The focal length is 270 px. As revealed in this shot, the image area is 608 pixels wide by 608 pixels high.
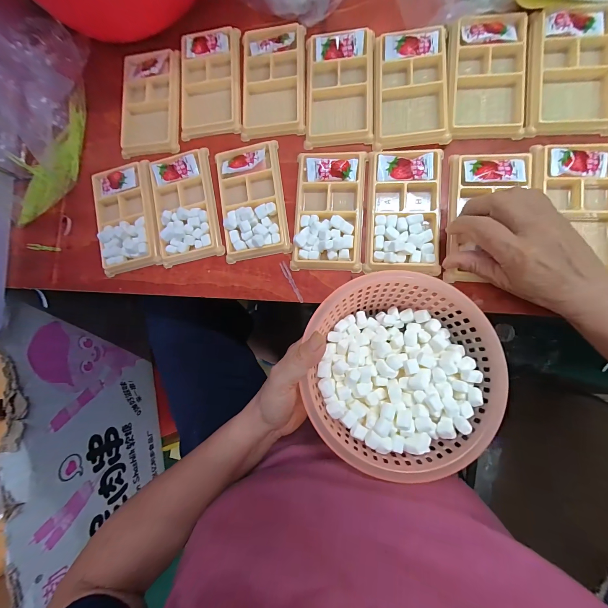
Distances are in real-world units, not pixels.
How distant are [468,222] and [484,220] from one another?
12 millimetres

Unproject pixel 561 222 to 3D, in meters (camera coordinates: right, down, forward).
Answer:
(0.219, -0.070, 0.233)

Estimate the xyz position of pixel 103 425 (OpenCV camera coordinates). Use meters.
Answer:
(-0.358, 0.217, 0.489)

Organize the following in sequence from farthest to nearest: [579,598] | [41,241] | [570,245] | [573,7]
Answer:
[41,241] > [573,7] > [570,245] > [579,598]

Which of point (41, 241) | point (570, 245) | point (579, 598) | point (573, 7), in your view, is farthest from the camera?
point (41, 241)

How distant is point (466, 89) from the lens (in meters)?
0.302

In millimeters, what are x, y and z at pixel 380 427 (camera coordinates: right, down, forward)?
(67, 108, 240)

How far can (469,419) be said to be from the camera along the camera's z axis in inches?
9.39

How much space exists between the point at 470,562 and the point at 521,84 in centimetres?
43.1

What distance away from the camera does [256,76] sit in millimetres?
331

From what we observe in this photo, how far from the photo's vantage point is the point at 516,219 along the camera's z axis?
22.9 centimetres

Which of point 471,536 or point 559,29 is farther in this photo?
point 559,29

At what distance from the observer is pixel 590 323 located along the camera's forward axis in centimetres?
22.7

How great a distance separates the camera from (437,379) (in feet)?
0.839

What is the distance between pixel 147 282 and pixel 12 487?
322 millimetres

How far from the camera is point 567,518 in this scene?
1.486 ft

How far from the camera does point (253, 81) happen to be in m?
0.331

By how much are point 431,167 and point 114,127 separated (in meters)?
0.412

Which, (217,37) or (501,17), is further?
(217,37)

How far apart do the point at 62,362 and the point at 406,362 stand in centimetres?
52.0

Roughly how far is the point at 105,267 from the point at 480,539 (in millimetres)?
448

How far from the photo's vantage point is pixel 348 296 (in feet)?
0.851

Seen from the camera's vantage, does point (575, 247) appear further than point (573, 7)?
No
